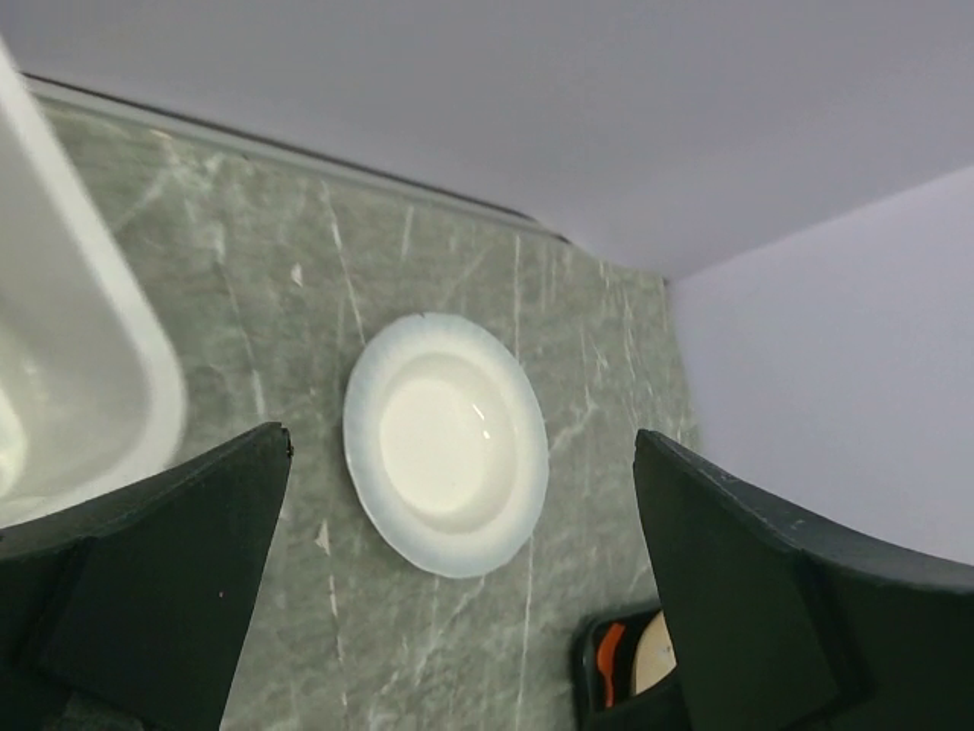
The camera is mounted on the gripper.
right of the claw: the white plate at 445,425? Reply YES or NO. NO
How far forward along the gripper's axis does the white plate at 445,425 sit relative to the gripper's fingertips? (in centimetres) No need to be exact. 20 cm
